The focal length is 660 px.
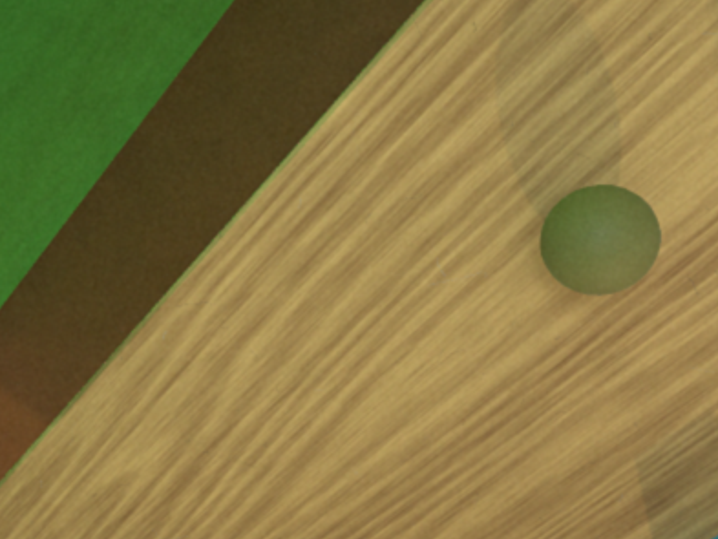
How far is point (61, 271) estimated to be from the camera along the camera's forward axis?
4.081 feet

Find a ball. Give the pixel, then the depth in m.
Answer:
(600, 240), 0.251 m

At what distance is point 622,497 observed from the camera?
334 mm

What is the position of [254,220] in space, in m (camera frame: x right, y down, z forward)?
(-0.047, -0.021, 0.293)

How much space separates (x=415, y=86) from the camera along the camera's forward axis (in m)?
0.28

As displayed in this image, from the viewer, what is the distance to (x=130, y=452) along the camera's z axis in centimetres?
33.3

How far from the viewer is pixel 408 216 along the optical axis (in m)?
0.29

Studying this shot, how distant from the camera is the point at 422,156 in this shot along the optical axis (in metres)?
0.28

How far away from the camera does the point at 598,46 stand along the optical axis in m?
0.27

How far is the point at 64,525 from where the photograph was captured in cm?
34.9
